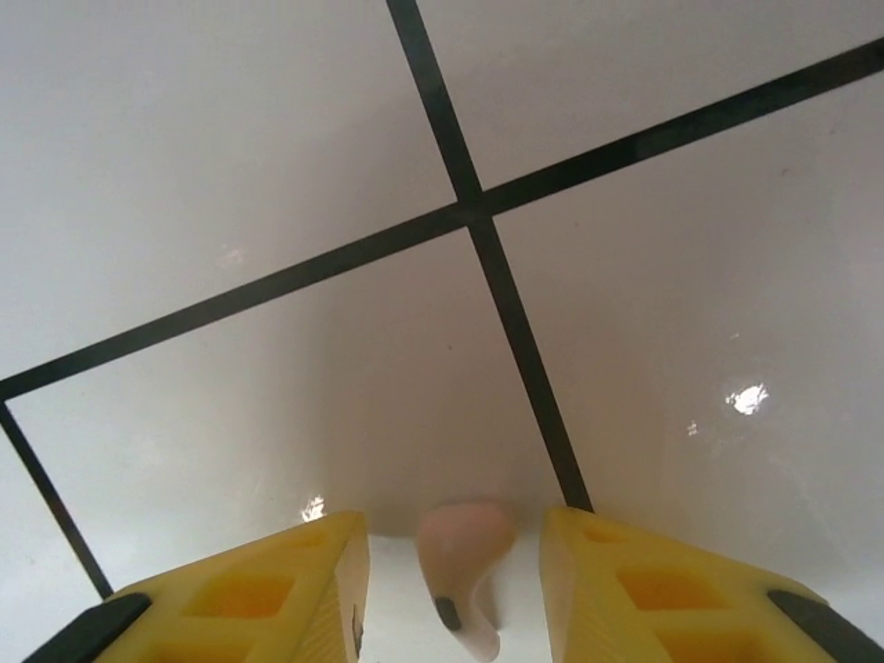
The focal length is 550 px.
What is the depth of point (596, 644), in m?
0.061
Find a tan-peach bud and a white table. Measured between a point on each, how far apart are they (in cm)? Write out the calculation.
Tan-peach bud: at (463, 560), depth ~ 9.3 cm
White table: at (622, 207), depth ~ 7.9 cm
Gap in the image plane ~ 6.1 cm
Depth gap = 9.3 - 7.9 = 1.4 cm
Straight-line distance = sqrt(gap in the image plane**2 + depth gap**2) = sqrt(6.1**2 + 1.4**2) = 6.3 cm
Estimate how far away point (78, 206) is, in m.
0.092
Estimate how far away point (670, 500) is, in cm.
9.0
